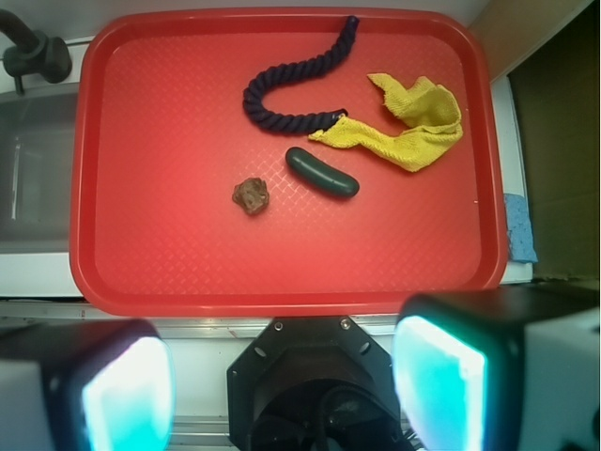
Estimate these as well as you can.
Find the red tray and give the pixel. Answer "unknown" if you can't see it.

142,273

Where in the image do you see the grey sink, and how far from the camera (in centimetres)? Answer "unknown" if you can't see it.

28,169, 31.2 centimetres

Locate the dark faucet and estimate the distance from the camera (centimetres). Answer "unknown" if you can't see it.

34,52, 27.5 centimetres

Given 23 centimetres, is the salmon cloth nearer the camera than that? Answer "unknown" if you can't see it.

unknown

I'd like the distance from the camera to the blue sponge. Answer "unknown" if you can't see it.

about 29.4 centimetres

